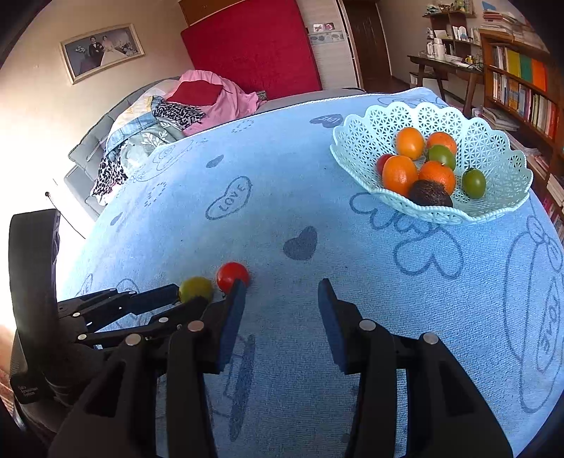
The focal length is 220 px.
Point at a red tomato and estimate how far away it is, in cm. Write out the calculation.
Location: (230, 272)
Endpoints: (216, 281), (247, 271)
Size in the image = √((247 - 216)² + (281 - 271)²) = 33 px
Real size ≈ 2.8 cm
Distance from the camera = focal length × real size / size in the image = 220 × 2.8 / 33 = 18.7 cm
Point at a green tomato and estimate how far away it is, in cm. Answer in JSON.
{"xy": [439, 153], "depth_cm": 16.6}
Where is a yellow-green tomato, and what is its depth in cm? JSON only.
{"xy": [194, 286], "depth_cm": 17.4}
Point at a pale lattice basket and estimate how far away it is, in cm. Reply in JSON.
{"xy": [369, 137], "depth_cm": 23.2}
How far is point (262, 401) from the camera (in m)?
0.12
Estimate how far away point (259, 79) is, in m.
2.50
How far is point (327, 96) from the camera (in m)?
1.67
